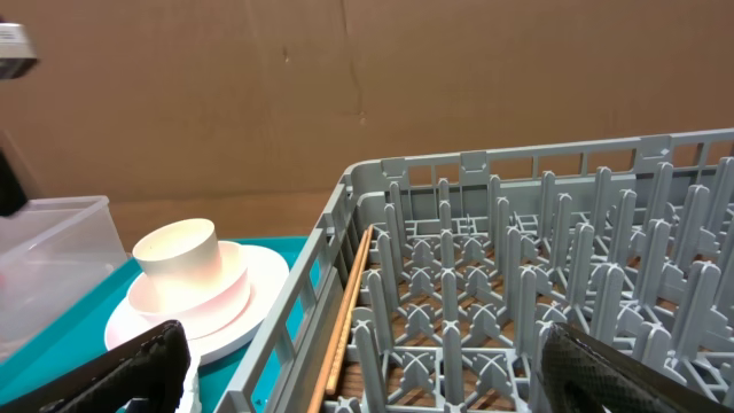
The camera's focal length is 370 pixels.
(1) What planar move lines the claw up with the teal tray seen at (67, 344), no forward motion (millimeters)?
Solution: Left 312 mm; down 222 mm
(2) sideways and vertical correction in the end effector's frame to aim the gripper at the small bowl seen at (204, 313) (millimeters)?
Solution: Left 146 mm; down 159 mm
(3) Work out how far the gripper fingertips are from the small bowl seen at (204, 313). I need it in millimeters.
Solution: 290 mm
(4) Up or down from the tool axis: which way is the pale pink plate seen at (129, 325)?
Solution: Down
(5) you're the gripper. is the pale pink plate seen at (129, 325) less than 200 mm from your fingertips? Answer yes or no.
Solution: No
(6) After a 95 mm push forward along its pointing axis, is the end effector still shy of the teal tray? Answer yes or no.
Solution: Yes
